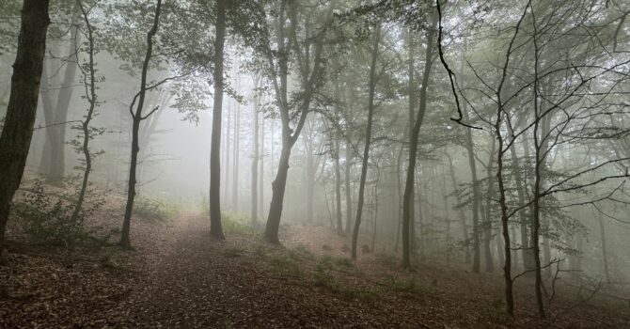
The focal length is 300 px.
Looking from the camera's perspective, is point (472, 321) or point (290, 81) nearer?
point (472, 321)

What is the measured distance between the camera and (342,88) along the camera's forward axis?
65.7ft

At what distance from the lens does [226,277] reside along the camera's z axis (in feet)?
25.5

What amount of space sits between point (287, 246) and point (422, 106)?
9.54 metres

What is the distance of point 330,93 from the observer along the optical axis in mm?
21188

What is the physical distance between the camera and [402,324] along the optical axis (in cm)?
605

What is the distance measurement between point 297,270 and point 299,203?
30982 mm

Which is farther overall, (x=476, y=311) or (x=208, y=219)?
(x=208, y=219)

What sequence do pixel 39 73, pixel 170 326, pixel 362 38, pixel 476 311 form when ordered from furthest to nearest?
pixel 362 38 → pixel 476 311 → pixel 39 73 → pixel 170 326

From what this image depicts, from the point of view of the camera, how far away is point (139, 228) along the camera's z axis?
12.6 meters

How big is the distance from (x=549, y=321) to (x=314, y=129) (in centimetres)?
2420

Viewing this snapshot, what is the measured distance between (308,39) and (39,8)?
30.7 feet

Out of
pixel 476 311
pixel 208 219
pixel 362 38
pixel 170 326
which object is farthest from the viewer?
pixel 208 219

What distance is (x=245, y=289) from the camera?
22.7 ft

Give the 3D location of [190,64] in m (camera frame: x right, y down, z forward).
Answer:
(-4.62, -3.71, 11.14)

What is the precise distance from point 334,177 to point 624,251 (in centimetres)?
3444

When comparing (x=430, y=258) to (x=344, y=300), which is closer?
(x=344, y=300)

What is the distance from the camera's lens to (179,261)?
9.11 metres

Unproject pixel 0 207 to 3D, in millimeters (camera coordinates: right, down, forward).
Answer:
(-6156, 837, 5883)

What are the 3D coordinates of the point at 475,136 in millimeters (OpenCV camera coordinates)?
(12702, -2198, 23812)

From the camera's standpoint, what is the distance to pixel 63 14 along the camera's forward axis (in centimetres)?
1956

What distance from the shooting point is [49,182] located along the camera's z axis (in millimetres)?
15117

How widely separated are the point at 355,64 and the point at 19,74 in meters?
14.7
